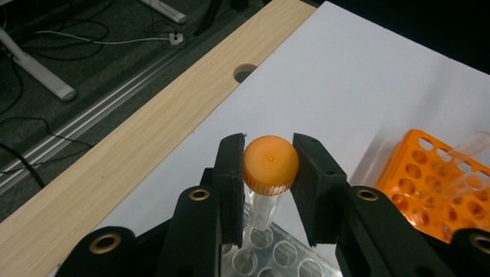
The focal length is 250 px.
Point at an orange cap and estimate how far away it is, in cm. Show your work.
Location: (271, 161)
Edges: (271, 135), (271, 195)
Size in pixels = 195 - 135 = 60 px
Real size ≈ 2.2 cm
Depth = focal length · real size / size in pixels = 250 · 2.2 / 60 = 9.2 cm
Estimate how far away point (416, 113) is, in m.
0.38
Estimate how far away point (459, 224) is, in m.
0.25
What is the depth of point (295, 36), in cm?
44.4
